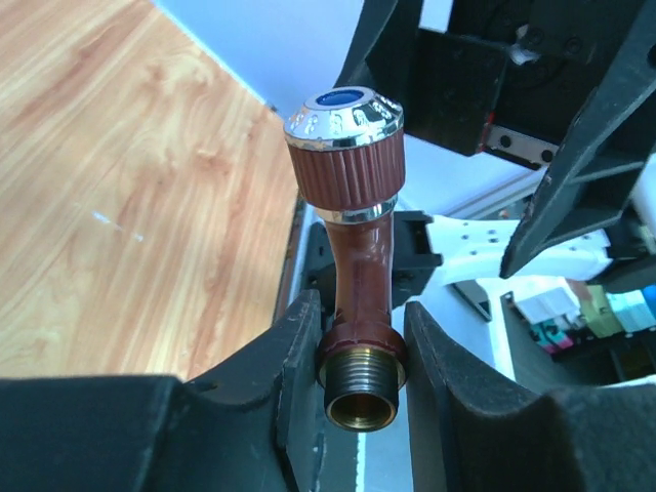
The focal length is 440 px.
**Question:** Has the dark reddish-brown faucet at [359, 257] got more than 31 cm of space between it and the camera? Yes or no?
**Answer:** no

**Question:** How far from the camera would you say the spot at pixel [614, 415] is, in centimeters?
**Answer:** 3.1 cm

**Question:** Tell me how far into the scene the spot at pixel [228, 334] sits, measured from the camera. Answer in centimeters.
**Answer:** 40.2 cm

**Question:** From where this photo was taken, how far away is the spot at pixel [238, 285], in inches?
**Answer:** 17.2 in

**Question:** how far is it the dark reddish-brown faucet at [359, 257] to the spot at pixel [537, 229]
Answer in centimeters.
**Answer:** 5.7 cm

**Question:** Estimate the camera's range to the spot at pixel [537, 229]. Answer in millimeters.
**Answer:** 127 mm

